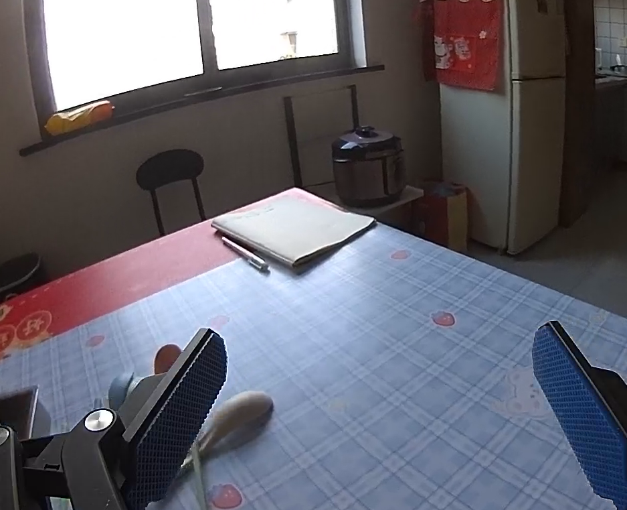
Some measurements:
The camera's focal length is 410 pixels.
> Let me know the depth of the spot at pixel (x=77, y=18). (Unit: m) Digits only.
1.16
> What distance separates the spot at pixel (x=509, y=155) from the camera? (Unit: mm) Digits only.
1633
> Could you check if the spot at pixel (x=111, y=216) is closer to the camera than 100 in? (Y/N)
Y
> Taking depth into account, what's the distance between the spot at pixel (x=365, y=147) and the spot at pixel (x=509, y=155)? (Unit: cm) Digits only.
70
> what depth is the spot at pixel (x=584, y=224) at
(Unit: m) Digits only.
2.01
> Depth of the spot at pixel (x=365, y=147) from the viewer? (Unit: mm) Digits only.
1429
